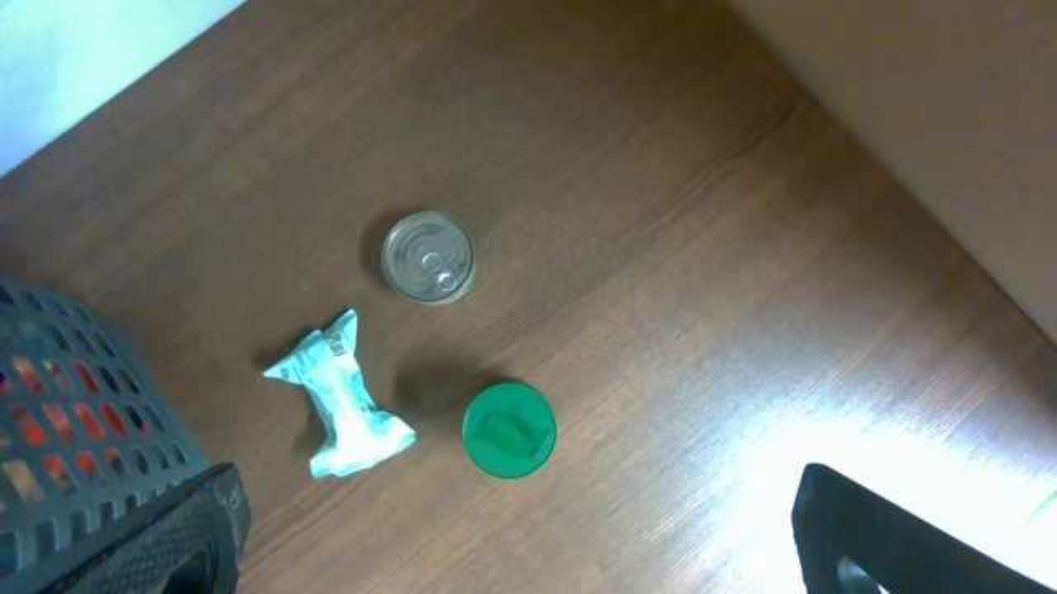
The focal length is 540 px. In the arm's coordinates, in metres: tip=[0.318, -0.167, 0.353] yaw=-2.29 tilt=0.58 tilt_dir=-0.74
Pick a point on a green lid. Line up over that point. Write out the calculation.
Green lid: pixel (507, 423)
Where the gripper would land: (519, 408)
Error right in the picture ≈ -0.008 m
Error up in the picture ≈ -0.010 m
Picture right, in the arm's axes = (cos(yaw), sin(yaw)) = (cos(-2.29), sin(-2.29)) = (-0.659, -0.752)
Picture up, in the arm's axes = (-sin(yaw), cos(yaw)) = (0.752, -0.659)
Move = error right × picture right + error up × picture up = -0.008 × (-0.659, -0.752) + (-0.010) × (0.752, -0.659) = (-0.002, 0.013) m
New position = tip + move = (0.318, -0.167) + (-0.002, 0.013) = (0.316, -0.154) m
Distance to move = √((-0.002)² + 0.013²) = 0.013 m
Lined up to begin with (within 0.02 m)? 0.013 < 0.02, so yes
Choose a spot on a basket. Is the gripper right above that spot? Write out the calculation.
Basket: pixel (101, 447)
Where the gripper would land: (519, 408)
Error right in the picture ≈ -0.261 m
Error up in the picture ≈ -0.027 m
Picture right, in the arm's axes = (cos(yaw), sin(yaw)) = (cos(-2.29), sin(-2.29)) = (-0.659, -0.752)
Picture up, in the arm's axes = (-sin(yaw), cos(yaw)) = (0.752, -0.659)
Move = error right × picture right + error up × picture up = -0.261 × (-0.659, -0.752) + (-0.027) × (0.752, -0.659) = (0.152, 0.214) m
New position = tip + move = (0.318, -0.167) + (0.152, 0.214) = (0.470, 0.047) m
Distance to move = √(0.152² + 0.214²) = 0.262 m
Lined up (within 0.02 m)? 0.262 ≥ 0.02, so no
